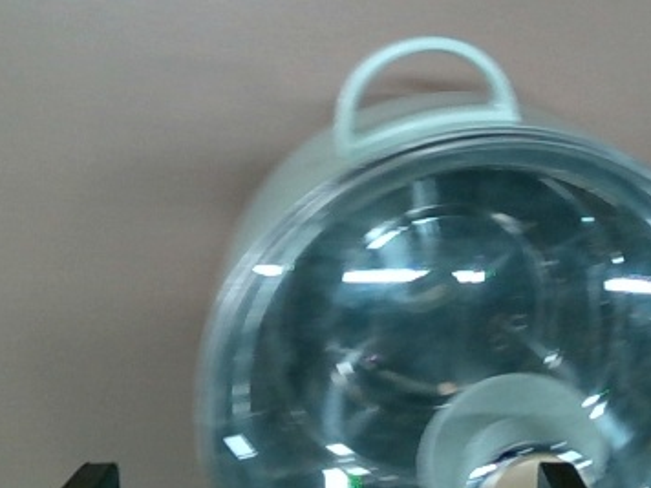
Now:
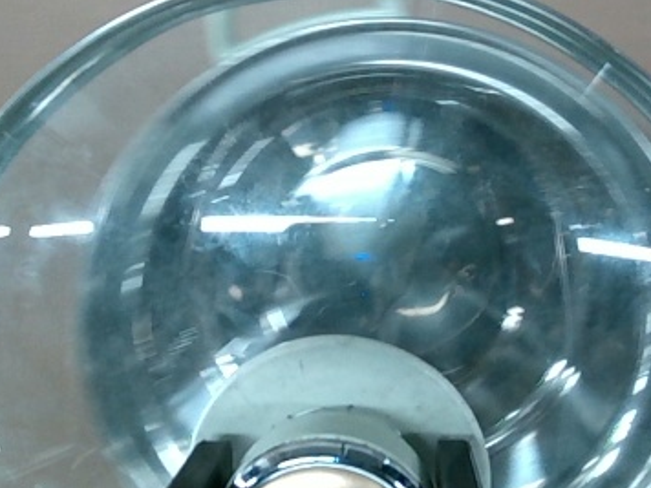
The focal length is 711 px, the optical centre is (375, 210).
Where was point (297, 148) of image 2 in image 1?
[465, 271]
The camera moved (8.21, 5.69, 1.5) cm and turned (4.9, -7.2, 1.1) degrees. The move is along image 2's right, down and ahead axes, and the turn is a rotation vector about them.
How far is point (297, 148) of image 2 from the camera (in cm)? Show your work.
In image 1: (465, 271)
Lens distortion: small
Without the rotation = (465, 271) rotated by (-4.9, 7.2, -1.1) degrees = (561, 333)
Shift in x = 561 - 297 = 264 px
Pixels from centre = 561 - 375 = 186 px
Depth = (focal length * move right - pixels from centre * move ahead) / shift = (711 * 8.21 - 186 * 1.5) / 264 = (5837.31 - 279) / 264 = 5558.31 / 264 = 21.1 cm
